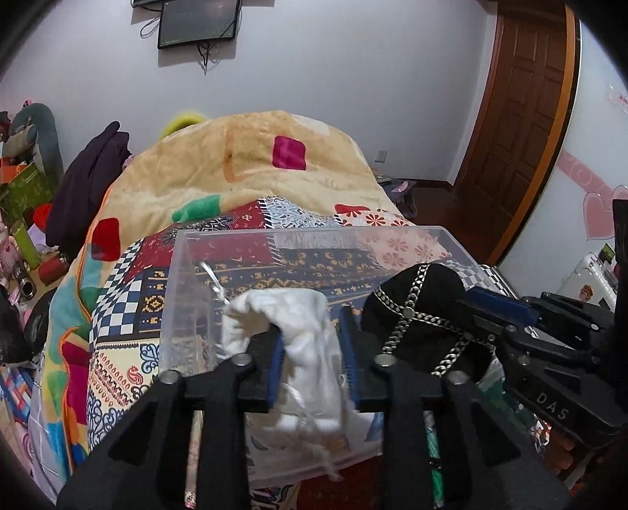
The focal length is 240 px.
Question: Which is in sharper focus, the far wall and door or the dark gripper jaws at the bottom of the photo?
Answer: The far wall and door look sharper, while the gripper jaws are blurry.

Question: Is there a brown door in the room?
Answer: Yes, a brown door is on the right side of the room.

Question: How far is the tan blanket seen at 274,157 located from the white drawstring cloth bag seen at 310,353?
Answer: 0.52 m

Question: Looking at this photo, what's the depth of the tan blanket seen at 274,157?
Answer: 0.53 m

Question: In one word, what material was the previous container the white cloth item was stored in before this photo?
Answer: Unknown

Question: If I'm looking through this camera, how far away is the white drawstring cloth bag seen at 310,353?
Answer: 0.10 m

